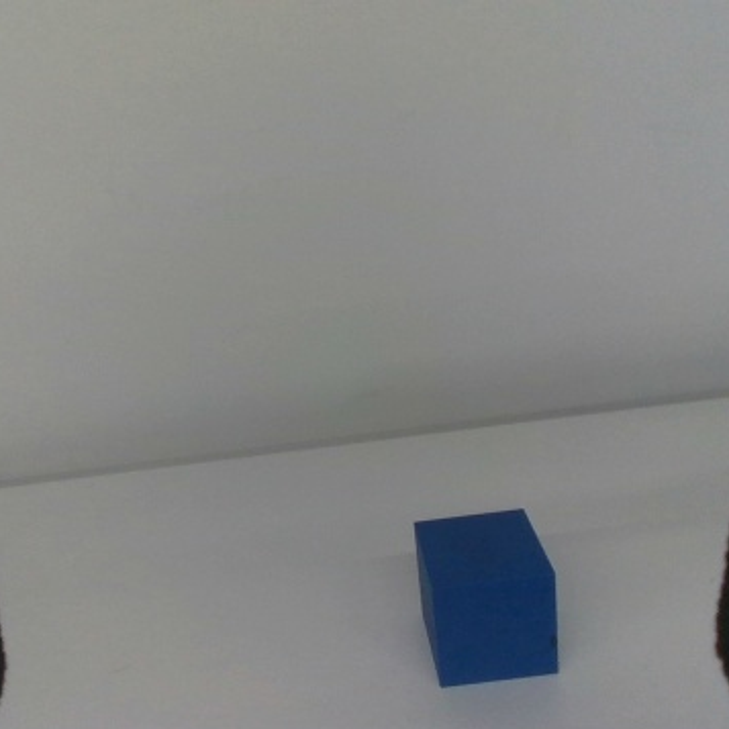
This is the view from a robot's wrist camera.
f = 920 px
[request] Estimate how far the blue cube sits to the left or right of the gripper tips. Report lengths in centimetres. Roughly is fine. Spell it out.
[reply] right by six centimetres
[request] Please estimate how far the blue cube lies ahead of the gripper tips along its pointing axis. Report lengths in centimetres. Roughly is fine. Spell it out.
[reply] twenty-two centimetres
